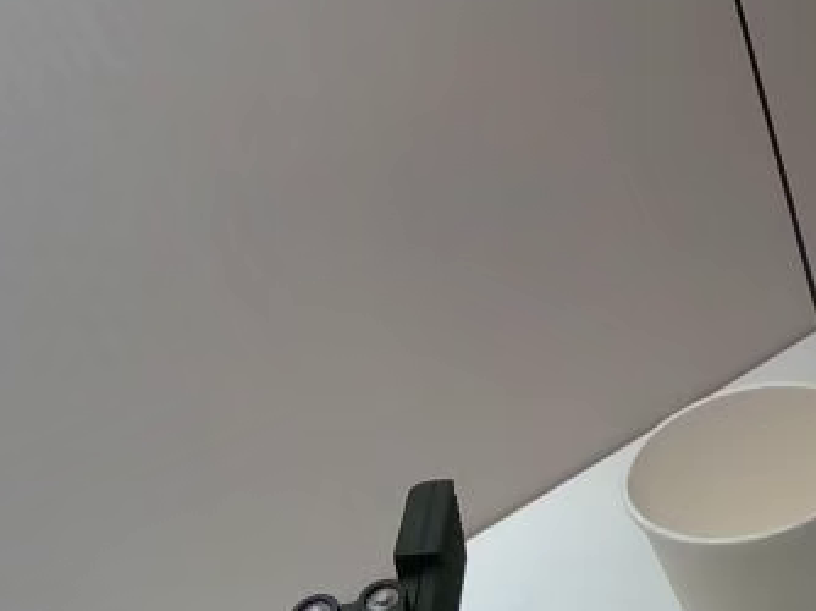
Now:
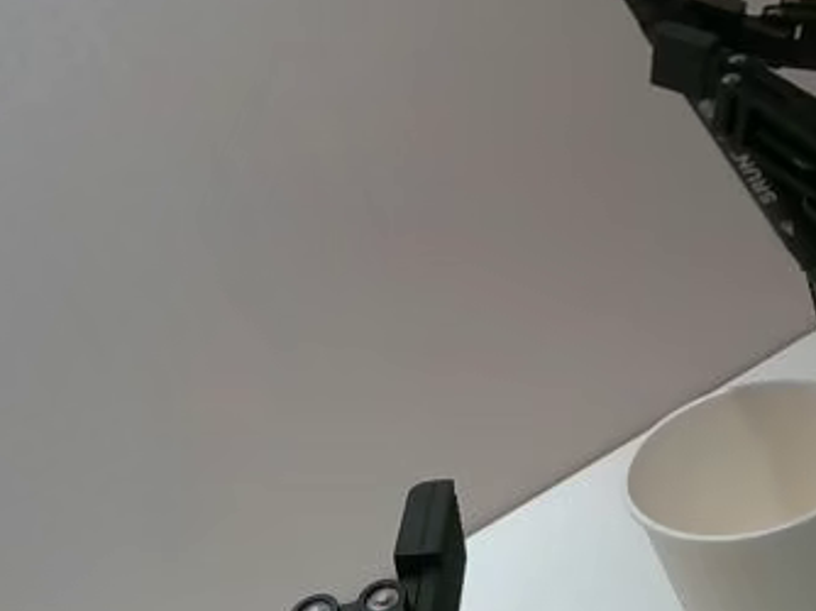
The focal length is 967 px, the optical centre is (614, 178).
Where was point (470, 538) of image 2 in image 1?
[472, 539]
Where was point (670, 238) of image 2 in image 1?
[671, 238]
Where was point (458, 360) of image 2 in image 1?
[459, 361]
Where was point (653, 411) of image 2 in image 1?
[654, 412]
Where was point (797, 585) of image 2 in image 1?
[797, 586]
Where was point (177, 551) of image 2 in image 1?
[179, 552]
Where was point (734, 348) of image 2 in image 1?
[735, 348]
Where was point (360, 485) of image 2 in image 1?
[362, 486]
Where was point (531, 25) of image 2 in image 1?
[531, 27]
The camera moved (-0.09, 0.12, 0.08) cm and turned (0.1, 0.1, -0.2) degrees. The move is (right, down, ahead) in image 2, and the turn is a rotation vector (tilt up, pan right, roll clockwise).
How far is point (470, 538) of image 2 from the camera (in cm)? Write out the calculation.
Same point in image 1: (472, 539)
Lens distortion: small
Corrected for the turn = (472, 539) rotated by (-0.1, -0.1, 0.2) degrees = (469, 541)
Parallax in y = 541 - 538 = 3 px, too small to triangulate
Depth ≈ 50.6 cm
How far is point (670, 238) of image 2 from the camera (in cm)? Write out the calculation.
Same point in image 1: (671, 238)
Lens distortion: small
Corrected for the turn = (671, 238) rotated by (-0.1, -0.1, 0.2) degrees = (669, 240)
Parallax in y = 240 - 238 = 2 px, too small to triangulate
Depth ≈ 55.5 cm
